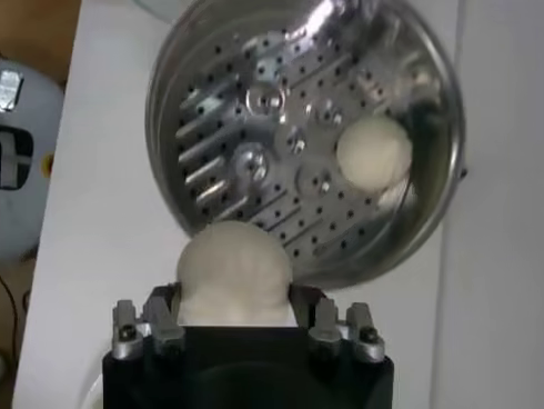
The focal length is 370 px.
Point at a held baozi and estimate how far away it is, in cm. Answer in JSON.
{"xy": [233, 272], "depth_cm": 22.8}
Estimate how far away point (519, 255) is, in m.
0.557
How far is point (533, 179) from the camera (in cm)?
57.0
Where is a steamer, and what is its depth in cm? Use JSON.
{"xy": [304, 133], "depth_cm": 39.5}
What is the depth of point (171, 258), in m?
0.522
